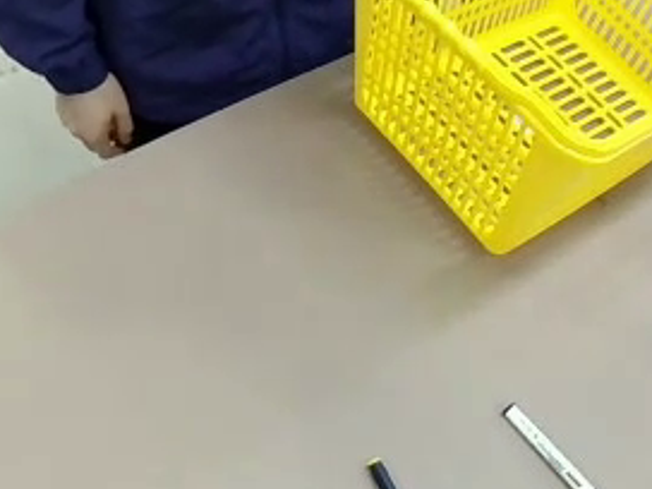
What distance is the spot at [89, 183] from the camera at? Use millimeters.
It's roughly 667 mm from the lens.
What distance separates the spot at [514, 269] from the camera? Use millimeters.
692 mm from the camera.
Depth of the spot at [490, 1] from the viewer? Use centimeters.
The spot at [490, 1] sits about 78.1 cm away.
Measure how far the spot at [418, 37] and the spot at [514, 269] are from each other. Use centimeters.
Roughly 21.1 cm.
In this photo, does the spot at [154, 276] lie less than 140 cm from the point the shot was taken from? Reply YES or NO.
YES
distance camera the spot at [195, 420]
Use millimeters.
Maybe 578 mm.
